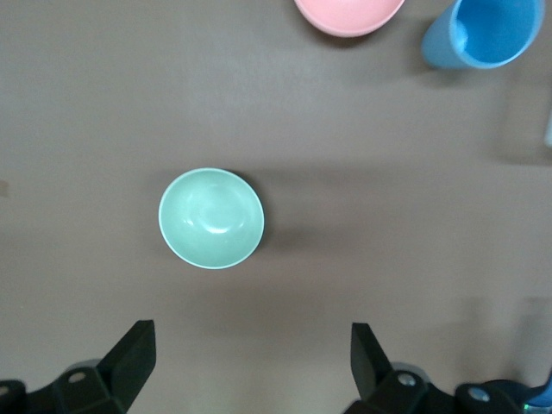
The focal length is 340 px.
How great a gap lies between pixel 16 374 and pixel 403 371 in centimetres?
69.7

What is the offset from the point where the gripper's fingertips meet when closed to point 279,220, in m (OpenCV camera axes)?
(0.013, -0.043, 0.317)

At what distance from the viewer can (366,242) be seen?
0.487m

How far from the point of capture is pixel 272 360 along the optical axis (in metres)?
0.545

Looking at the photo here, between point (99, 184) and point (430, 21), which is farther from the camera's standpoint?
point (99, 184)

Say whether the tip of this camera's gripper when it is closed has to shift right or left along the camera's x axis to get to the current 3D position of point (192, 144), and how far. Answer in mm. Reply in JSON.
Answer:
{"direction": "left", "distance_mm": 105}

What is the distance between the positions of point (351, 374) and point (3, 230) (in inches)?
22.97

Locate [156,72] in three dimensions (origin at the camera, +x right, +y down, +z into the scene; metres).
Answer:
(-0.156, -0.174, 0.426)

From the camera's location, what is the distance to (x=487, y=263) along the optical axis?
1.620ft

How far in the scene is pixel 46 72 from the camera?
1.402 ft

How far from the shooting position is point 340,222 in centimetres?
47.9

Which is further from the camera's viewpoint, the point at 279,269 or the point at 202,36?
the point at 279,269

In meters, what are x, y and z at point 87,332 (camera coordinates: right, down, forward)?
(-0.308, 0.201, 0.535)

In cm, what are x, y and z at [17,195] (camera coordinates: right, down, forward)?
(-37.2, -1.9, 47.2)

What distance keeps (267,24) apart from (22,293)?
539 mm

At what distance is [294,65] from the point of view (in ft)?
1.387

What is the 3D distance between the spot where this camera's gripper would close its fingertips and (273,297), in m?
0.359

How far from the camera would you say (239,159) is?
1.501 ft

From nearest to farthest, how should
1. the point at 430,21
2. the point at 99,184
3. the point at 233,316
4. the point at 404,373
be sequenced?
1. the point at 404,373
2. the point at 430,21
3. the point at 99,184
4. the point at 233,316

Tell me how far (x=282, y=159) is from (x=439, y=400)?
0.380 m

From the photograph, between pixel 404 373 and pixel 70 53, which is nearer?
pixel 404 373

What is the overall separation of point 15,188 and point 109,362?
0.482m

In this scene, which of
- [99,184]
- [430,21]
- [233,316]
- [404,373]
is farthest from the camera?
[233,316]

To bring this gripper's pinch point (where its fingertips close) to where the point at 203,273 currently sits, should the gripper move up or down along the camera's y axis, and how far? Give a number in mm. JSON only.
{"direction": "down", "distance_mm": 39}

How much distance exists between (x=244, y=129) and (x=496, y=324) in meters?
0.491

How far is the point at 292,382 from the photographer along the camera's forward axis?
1.826 feet

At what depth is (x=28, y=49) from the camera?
0.421 metres
